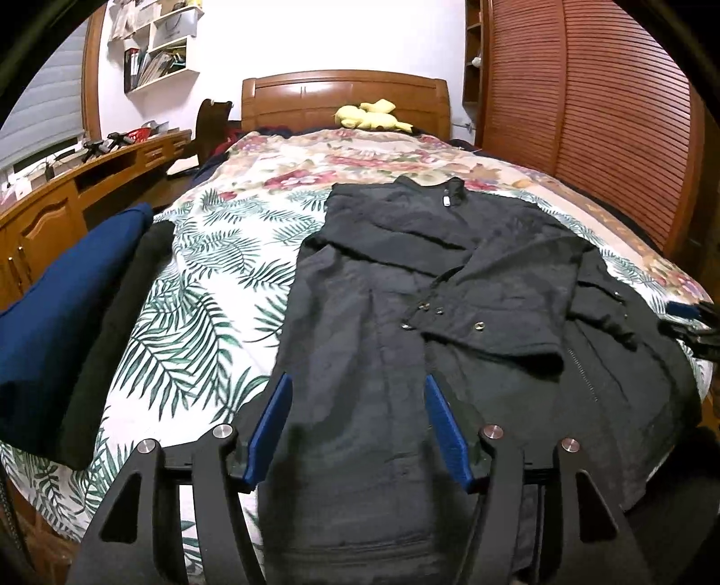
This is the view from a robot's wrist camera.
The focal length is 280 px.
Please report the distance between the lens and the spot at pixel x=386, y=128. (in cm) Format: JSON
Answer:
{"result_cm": 127.1}
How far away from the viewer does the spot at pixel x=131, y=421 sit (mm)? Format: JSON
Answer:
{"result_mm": 136}
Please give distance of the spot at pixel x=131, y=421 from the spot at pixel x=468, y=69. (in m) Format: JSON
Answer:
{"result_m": 2.083}
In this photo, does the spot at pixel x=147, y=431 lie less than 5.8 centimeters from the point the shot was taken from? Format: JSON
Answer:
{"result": false}
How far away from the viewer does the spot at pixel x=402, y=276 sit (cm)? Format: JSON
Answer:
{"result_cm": 28.0}
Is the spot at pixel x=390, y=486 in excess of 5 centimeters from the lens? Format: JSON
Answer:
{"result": true}
